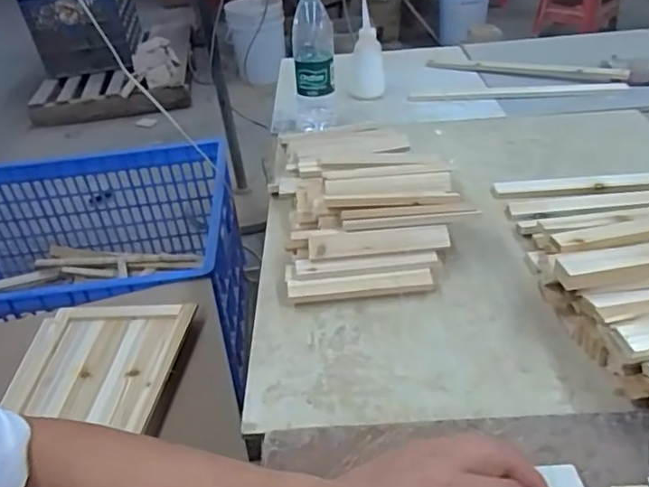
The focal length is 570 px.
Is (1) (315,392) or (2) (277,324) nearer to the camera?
(1) (315,392)

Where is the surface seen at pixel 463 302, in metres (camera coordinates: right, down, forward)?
(0.149, 0.063, 0.610)

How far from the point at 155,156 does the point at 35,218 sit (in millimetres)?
421

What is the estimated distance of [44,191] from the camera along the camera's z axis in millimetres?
1679

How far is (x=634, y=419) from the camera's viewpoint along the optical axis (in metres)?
0.469

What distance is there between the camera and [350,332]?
0.588 metres

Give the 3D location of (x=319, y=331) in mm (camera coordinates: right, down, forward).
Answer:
(-5, 92, 594)

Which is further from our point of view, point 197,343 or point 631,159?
point 197,343

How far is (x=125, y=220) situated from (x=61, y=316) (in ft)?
2.448

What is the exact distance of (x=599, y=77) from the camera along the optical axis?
105.7cm

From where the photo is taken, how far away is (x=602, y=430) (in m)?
0.463

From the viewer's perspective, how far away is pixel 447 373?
1.758 ft

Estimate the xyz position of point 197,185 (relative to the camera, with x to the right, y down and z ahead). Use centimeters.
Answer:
(-37.0, -16.7, 168.6)

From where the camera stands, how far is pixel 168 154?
1.636 meters

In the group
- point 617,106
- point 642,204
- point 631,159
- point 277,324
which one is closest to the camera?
point 277,324

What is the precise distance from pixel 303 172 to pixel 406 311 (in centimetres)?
26.5

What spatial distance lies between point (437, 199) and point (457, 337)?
168mm

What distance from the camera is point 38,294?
115.5cm

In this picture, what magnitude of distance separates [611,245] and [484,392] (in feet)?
0.640

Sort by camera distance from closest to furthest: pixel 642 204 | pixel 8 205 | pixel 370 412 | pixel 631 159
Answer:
1. pixel 370 412
2. pixel 642 204
3. pixel 631 159
4. pixel 8 205

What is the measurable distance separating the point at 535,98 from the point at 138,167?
3.591ft

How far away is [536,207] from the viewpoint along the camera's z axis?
731 mm

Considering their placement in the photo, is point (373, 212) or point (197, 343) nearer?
point (373, 212)
